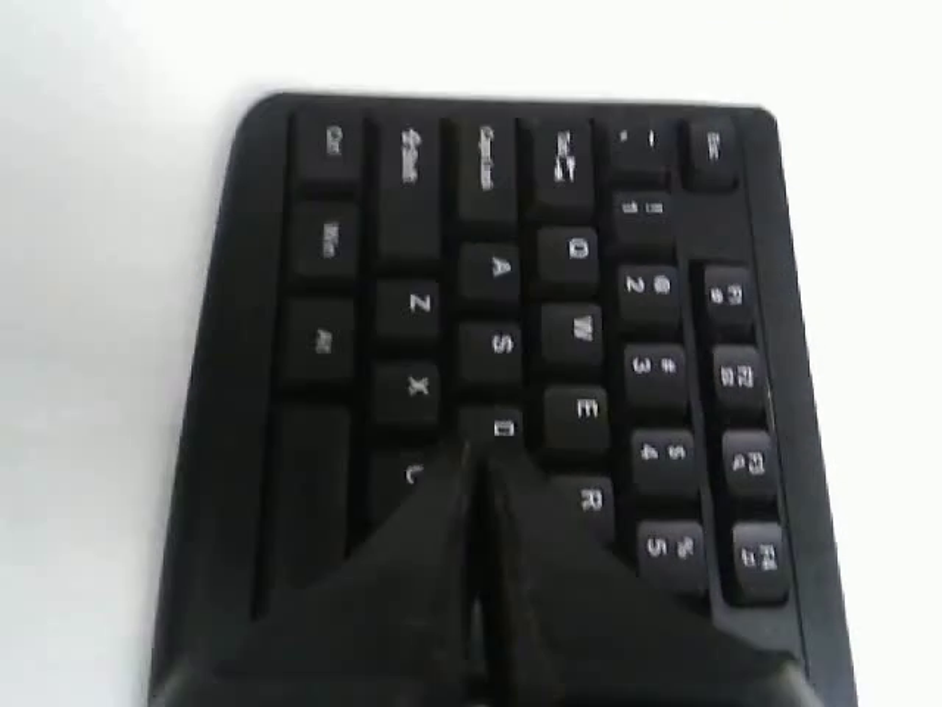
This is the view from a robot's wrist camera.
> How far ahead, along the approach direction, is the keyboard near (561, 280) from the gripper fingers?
Approximately 2.5 in
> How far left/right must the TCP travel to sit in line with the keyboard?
Right by 0.8 in
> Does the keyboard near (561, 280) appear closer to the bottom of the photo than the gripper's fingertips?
No
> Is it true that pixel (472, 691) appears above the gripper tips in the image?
No
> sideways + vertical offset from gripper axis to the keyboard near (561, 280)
Right by 0.8 in and up by 0.9 in
